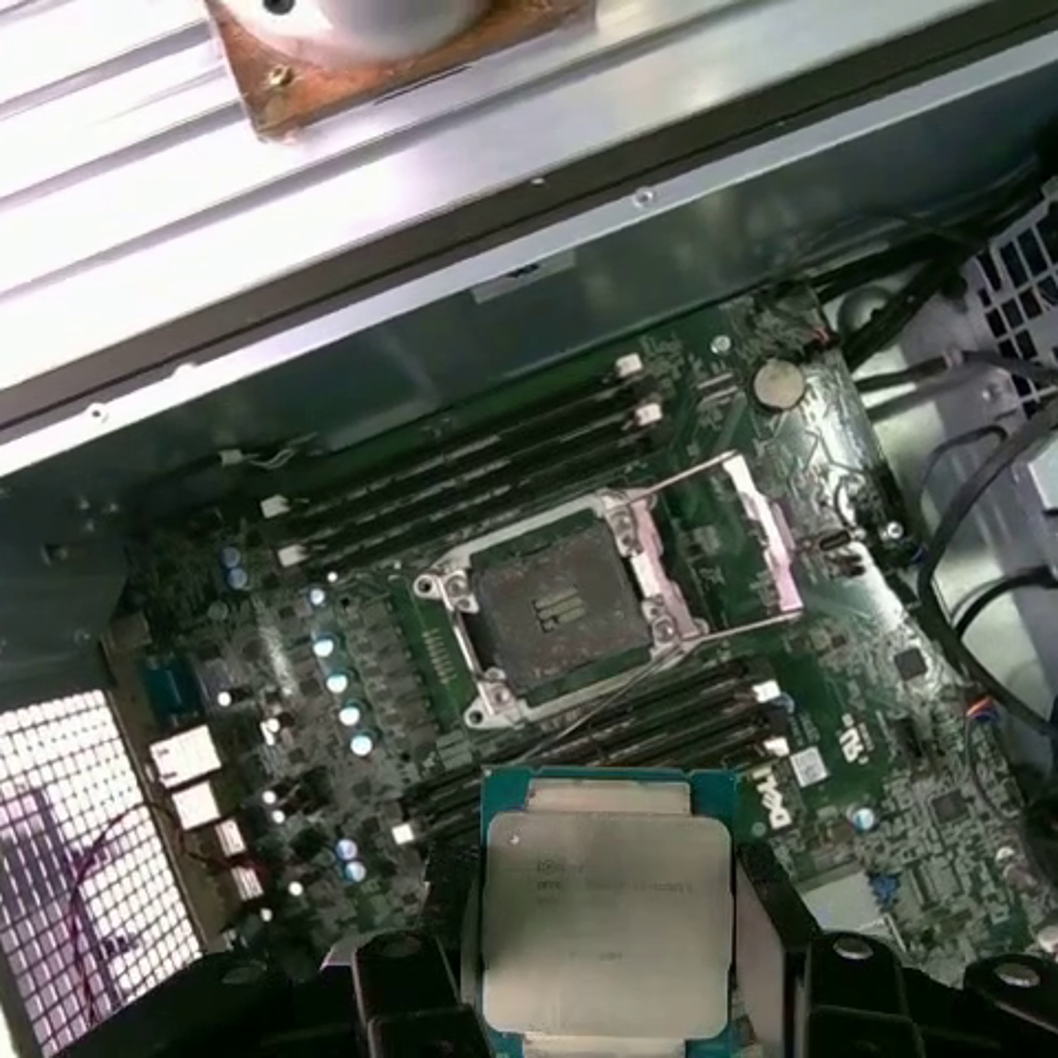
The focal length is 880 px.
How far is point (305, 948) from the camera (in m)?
0.344
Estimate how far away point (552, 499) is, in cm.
35.0
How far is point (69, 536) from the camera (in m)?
0.279
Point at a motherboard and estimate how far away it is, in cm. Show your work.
Pixel: (635, 560)
Edge pixels: (190, 840), (910, 618)
Size in pixels = √((910 − 190)² + (840 − 618)²) = 753 px
Real size ≈ 29.3 cm
Distance from the camera = focal length × real size / size in pixels = 880 × 29.3 / 753 = 34.2 cm
